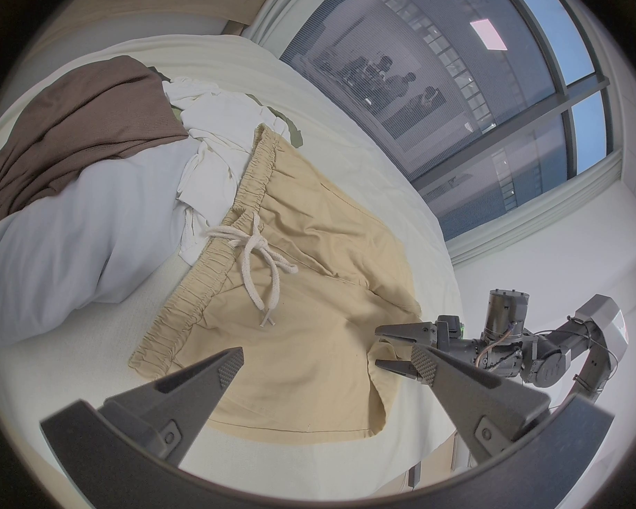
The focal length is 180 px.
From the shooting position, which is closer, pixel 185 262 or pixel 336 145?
pixel 185 262

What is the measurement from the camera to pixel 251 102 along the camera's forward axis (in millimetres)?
255

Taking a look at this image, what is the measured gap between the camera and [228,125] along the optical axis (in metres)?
0.191

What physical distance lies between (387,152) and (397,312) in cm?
116.0

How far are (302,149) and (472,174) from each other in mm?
1286

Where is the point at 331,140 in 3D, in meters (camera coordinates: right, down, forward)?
(0.038, -0.331, 0.465)

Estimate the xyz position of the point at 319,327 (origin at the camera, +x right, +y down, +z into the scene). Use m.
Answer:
(0.002, 0.091, 0.210)

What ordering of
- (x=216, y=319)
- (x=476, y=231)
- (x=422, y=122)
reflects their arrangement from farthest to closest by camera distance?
(x=476, y=231)
(x=422, y=122)
(x=216, y=319)

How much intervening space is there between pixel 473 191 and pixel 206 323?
5.309 feet

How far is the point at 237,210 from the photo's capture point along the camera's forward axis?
18.2cm

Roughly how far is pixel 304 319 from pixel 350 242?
0.145 m

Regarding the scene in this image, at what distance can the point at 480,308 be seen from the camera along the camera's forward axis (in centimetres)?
97.6

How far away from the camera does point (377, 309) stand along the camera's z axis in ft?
0.933

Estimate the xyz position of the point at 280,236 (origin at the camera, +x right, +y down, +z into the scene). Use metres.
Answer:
(-0.045, -0.022, 0.213)

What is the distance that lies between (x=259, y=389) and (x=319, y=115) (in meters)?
0.695

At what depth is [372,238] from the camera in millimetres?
353

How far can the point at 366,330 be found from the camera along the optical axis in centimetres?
25.8

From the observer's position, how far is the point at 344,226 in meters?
0.289

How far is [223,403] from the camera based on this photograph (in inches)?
4.61

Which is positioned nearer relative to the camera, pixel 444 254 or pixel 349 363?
pixel 349 363

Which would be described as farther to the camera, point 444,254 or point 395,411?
point 444,254

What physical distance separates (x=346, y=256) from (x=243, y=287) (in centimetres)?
16.6

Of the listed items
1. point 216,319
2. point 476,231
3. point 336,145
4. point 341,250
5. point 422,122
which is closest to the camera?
point 216,319
